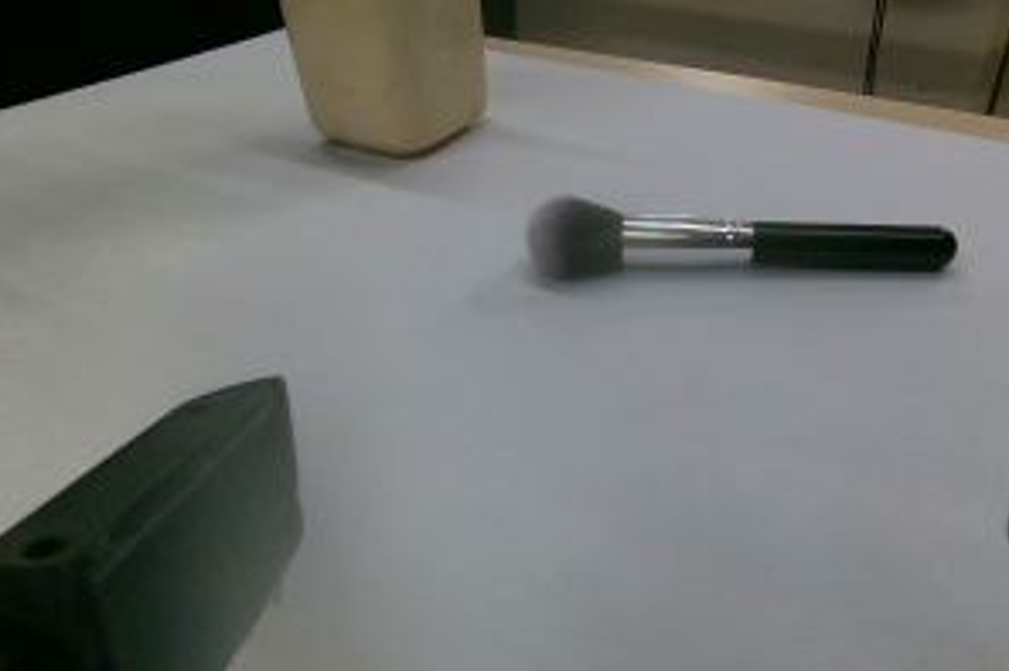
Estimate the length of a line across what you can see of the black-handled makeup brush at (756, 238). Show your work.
True size: about 16.1 cm
Endpoints: (530, 238), (952, 238)
Size in pixels = 952 - 530 = 422 px
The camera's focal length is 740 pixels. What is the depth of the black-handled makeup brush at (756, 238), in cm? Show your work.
Distance from the camera = focal length * true size / size in pixels = 740 * 16.1 / 422 = 28.2 cm
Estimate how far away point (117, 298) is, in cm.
29.2
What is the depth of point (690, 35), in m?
1.553
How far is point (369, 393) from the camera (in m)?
0.241
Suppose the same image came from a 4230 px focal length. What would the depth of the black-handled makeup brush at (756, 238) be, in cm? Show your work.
Distance from the camera = focal length * true size / size in pixels = 4230 * 16.1 / 422 = 161.4 cm
